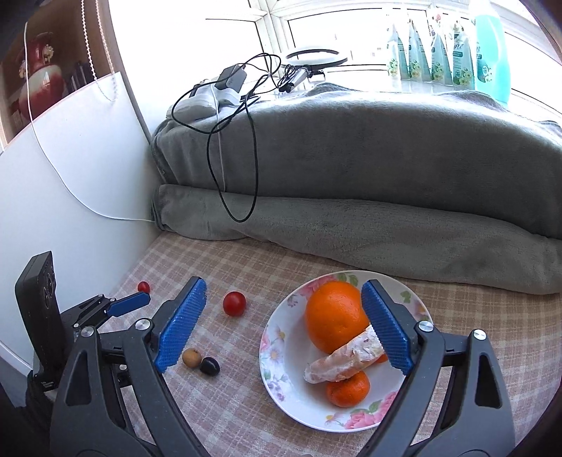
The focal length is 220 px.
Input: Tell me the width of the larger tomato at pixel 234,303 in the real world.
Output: 1.3 in.
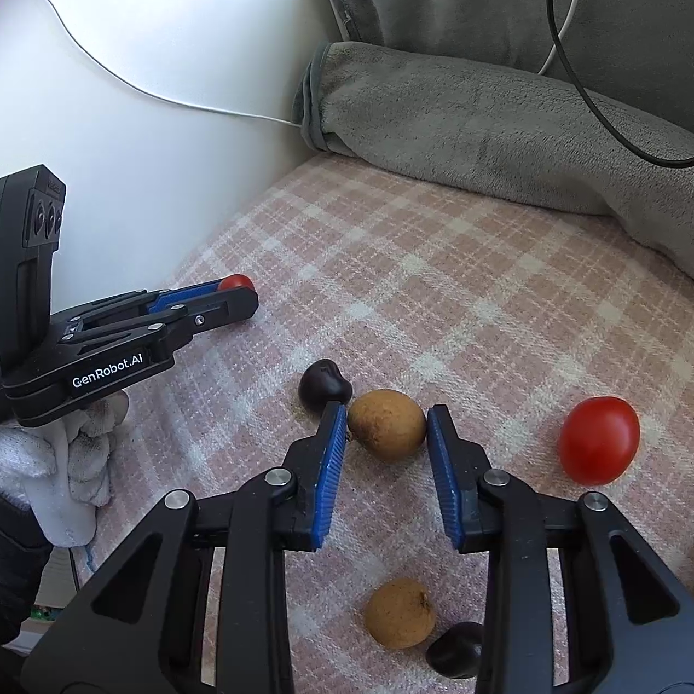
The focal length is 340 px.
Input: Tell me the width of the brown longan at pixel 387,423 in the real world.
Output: 1.2 in.
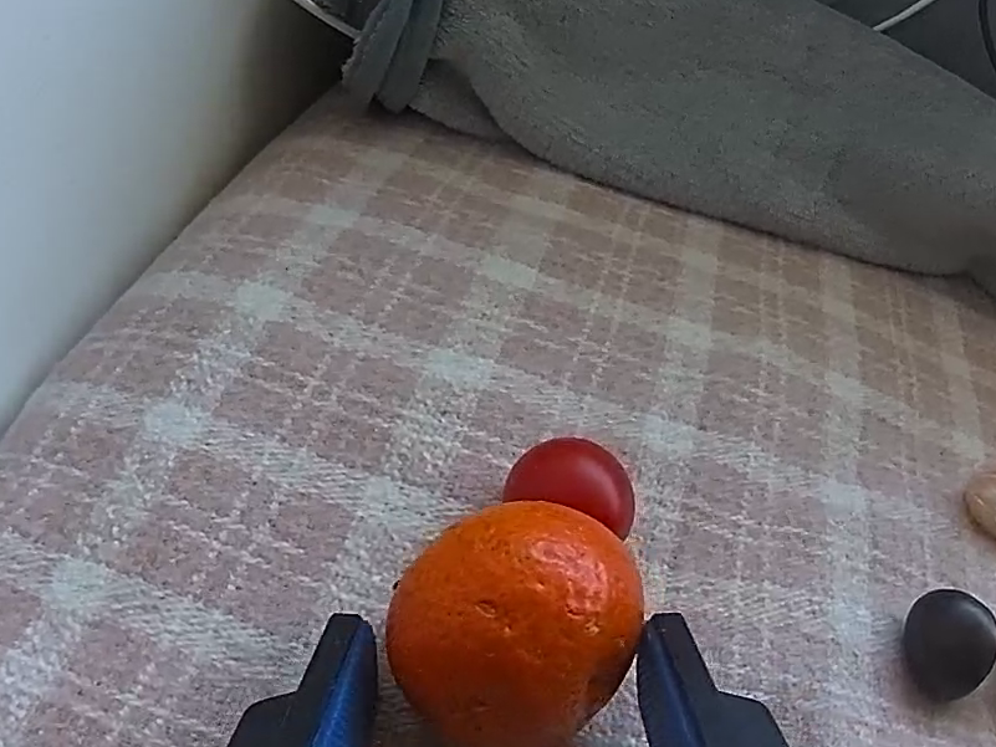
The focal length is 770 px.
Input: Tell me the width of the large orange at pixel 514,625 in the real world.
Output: 1.5 in.
